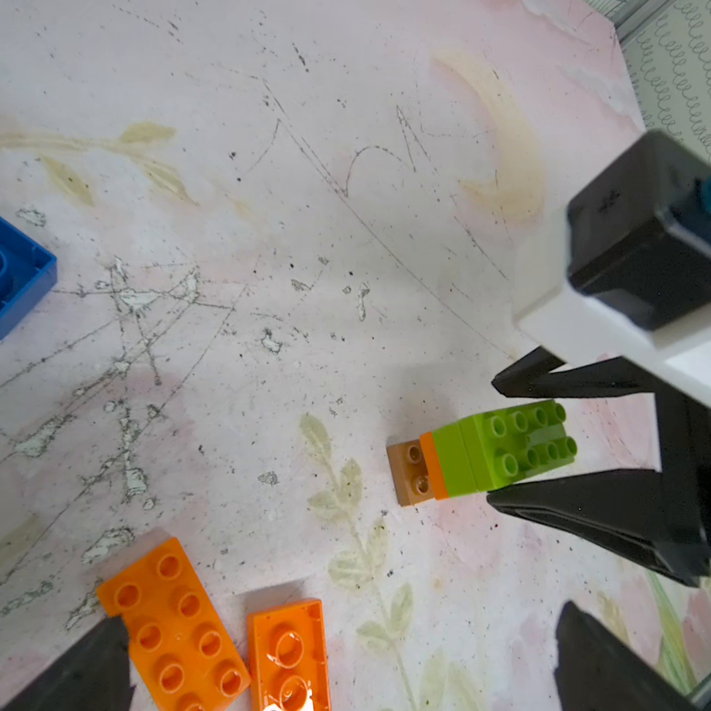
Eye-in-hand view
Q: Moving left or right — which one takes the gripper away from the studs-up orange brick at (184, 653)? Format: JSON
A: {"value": "right"}
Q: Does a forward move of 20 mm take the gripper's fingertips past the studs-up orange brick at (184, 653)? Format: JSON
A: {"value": false}
